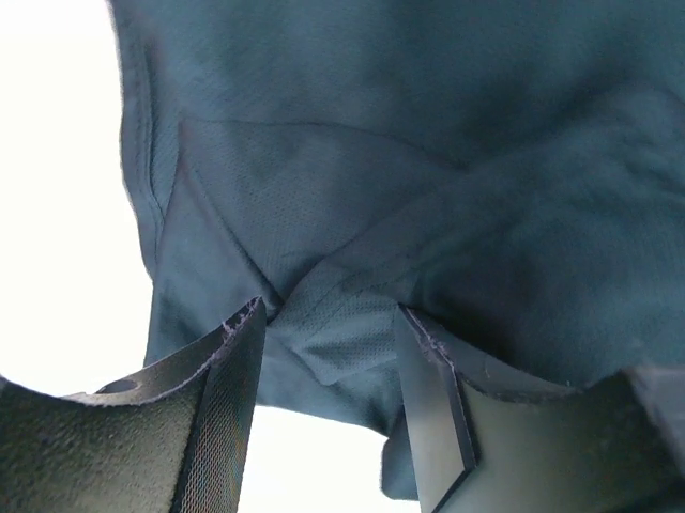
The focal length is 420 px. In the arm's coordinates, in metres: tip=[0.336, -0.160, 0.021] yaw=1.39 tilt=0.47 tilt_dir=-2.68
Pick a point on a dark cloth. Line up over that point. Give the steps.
Dark cloth: pixel (469, 162)
Going straight down, the gripper lands at: (334, 310)
Offset right in the image ~ 0.038 m
Offset up in the image ~ 0.055 m
Image right, in the arm's axes = (cos(yaw), sin(yaw)) = (cos(1.39), sin(1.39)) = (0.180, 0.984)
Image up, in the arm's axes = (-sin(yaw), cos(yaw)) = (-0.984, 0.180)
Move = offset right * image right + offset up * image up = 0.038 * (0.180, 0.984) + 0.055 * (-0.984, 0.180) = (-0.047, 0.047) m
Target = tip + move = (0.336, -0.160) + (-0.047, 0.047) = (0.289, -0.113) m
Distance to move = sqrt((-0.047)**2 + 0.047**2) = 0.066 m
Lined up already (within 0.02 m)? 0.066 >= 0.02, so no
